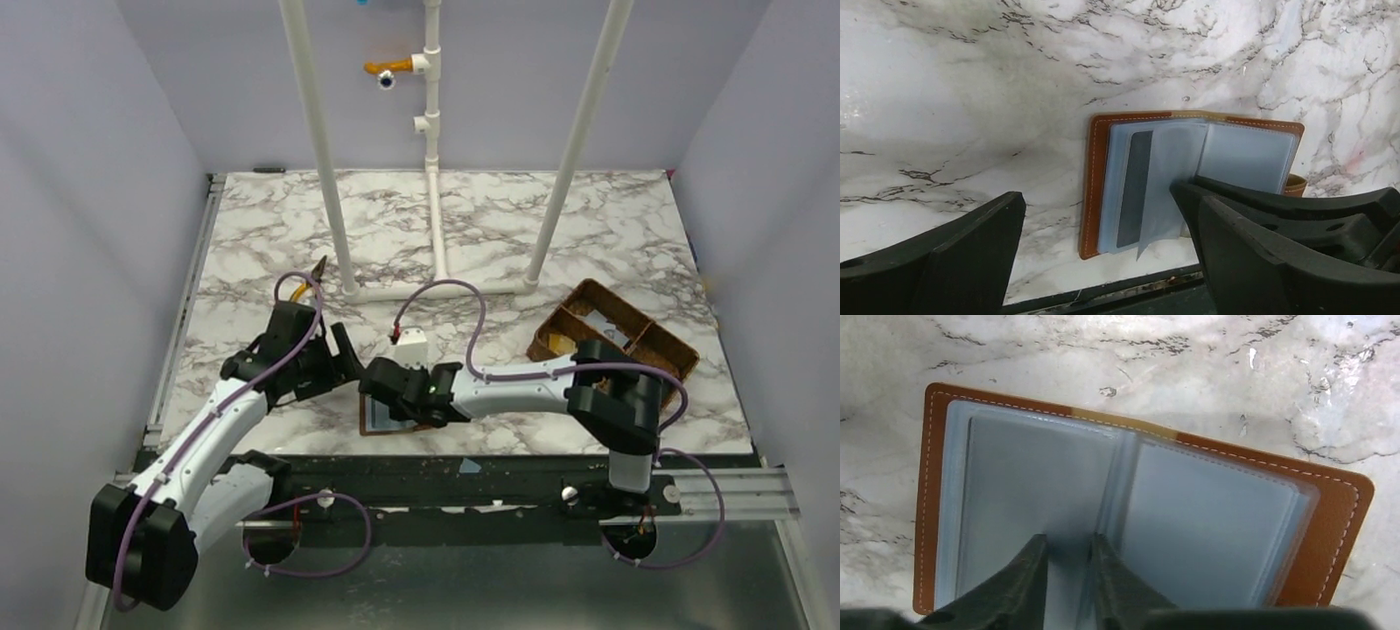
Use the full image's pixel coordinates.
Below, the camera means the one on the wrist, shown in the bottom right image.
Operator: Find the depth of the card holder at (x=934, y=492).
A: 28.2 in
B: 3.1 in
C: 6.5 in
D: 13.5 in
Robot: C
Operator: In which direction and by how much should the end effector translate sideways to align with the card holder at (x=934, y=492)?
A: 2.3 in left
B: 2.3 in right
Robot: A
